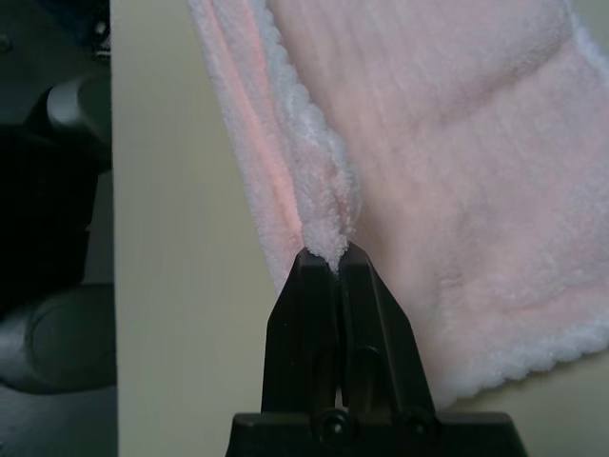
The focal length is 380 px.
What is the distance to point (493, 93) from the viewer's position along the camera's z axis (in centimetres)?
18.8

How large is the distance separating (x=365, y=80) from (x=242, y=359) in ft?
0.52

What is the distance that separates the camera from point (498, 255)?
0.15 m

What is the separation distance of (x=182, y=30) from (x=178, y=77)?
0.120 ft

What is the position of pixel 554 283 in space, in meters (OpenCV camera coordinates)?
(0.101, 0.022, 0.146)

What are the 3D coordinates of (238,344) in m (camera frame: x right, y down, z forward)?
(-0.031, 0.059, 0.190)

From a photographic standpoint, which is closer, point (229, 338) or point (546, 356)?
point (546, 356)

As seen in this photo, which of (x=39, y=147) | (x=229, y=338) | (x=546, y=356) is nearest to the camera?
(x=546, y=356)

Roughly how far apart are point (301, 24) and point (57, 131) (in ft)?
1.04

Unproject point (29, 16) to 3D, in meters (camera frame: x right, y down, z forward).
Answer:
(-1.019, -0.803, 1.407)

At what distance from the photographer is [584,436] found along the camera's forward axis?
0.500ft

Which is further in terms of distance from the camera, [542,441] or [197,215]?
[197,215]

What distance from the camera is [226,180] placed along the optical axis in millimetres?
218

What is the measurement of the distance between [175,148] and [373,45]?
5.13 inches

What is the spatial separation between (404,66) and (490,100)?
1.85 inches

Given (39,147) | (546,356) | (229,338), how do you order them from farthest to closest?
(39,147), (229,338), (546,356)

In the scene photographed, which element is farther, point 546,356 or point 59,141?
point 59,141

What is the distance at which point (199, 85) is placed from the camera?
0.24 metres

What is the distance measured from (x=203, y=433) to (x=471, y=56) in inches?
9.14

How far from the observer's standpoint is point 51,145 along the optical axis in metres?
0.41

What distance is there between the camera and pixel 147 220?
218 millimetres

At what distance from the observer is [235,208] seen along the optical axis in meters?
0.21

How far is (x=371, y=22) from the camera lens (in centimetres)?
21.5
